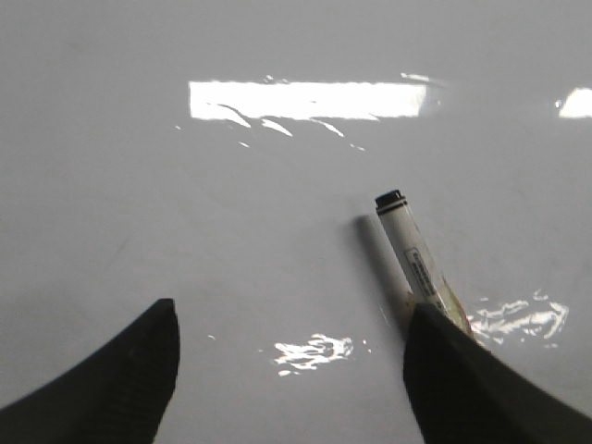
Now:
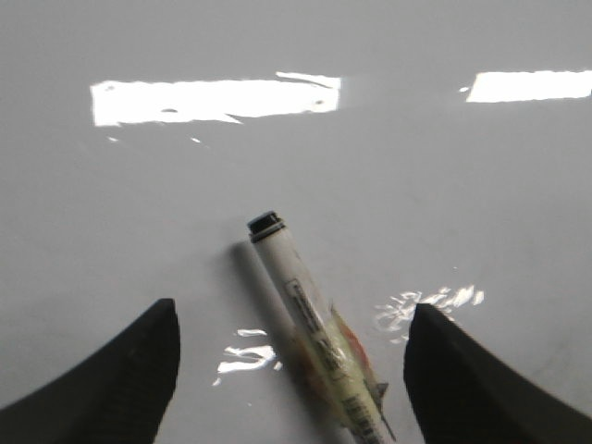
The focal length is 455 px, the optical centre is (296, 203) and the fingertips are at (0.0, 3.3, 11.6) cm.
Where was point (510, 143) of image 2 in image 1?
out of view
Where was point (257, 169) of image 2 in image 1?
[382, 155]
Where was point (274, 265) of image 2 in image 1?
[396, 234]
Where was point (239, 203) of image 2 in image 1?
[363, 182]
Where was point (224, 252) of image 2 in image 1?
[350, 222]
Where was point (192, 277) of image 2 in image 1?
[325, 240]
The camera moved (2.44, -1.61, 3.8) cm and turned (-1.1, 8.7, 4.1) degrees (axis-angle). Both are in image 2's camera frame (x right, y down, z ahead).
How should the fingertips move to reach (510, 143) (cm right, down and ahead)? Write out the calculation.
Same point in image 1: out of view, so can't triangulate
Depth by eye ≈ 29.6 cm
Right of the camera ≈ 13.7 cm
Down from the camera ≈ -3.8 cm
From the fingertips = (right, down, depth) - fingertips = (13.7, -3.8, 29.6) - (0.0, 3.3, 11.6) = (13.7, -7.1, 18.0) cm
Is that point where the fingertips would close? no
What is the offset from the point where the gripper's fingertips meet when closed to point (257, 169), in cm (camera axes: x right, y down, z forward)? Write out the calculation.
Same point in image 1: (382, 155)
Lens distortion: small
Corrected for the turn = (382, 155) rotated by (1.1, -8.7, -4.1) degrees = (308, 143)
Parallax in x = 308 - 257 = 51 px
Pixels from centre = 308 - 296 = 12 px
Depth = (focal length · move right - pixels from centre · move ahead) / parallax = (455 · 2.44 - 12 · 3.8) / 51 = (1110.2 - 45.6) / 51 = 1064.6 / 51 = 20.9 cm
Right of the camera = (x - centre x) · depth / focal length = (257 - 296) · 20.9 / 455 = -1.8 cm
Down from the camera = (y - centre y) · depth / focal length = (169 - 203) · 20.9 / 455 = -1.6 cm
From the fingertips = (right, down, depth) - fingertips = (-1.8, -1.6, 20.9) - (0.0, 3.3, 11.6) = (-1.8, -4.9, 9.3) cm
Is that point where the fingertips would close? no
